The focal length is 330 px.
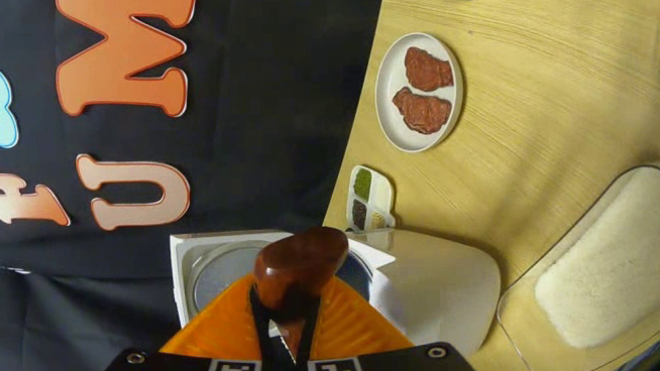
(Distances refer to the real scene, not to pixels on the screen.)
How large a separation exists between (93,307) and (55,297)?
18.2cm

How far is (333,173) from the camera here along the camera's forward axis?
97.3cm

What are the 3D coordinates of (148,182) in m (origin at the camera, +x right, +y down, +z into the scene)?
(-0.488, 0.009, 0.784)

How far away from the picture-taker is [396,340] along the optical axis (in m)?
0.10

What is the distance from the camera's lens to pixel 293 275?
0.11 m

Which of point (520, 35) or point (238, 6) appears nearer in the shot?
point (520, 35)

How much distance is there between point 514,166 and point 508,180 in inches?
0.93

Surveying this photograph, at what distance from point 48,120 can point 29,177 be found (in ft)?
0.80

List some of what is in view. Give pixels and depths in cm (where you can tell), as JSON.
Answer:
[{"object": "wooden table", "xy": [561, 11]}, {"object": "small dish", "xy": [369, 198], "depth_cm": 69.7}, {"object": "spoon", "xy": [299, 268], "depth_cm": 11.1}, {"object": "rice cooker", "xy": [440, 279], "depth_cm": 31.3}]

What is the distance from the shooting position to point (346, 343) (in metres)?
0.10

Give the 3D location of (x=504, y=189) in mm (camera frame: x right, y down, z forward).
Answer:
(234, 16, 392)

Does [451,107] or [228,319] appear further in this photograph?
[451,107]

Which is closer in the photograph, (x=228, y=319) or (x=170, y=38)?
(x=228, y=319)

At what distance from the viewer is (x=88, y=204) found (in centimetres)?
75.5

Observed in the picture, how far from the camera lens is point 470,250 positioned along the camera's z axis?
38.2 centimetres

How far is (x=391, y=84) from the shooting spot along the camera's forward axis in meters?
0.59

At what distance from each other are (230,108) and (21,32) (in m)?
0.57

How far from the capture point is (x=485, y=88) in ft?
1.29
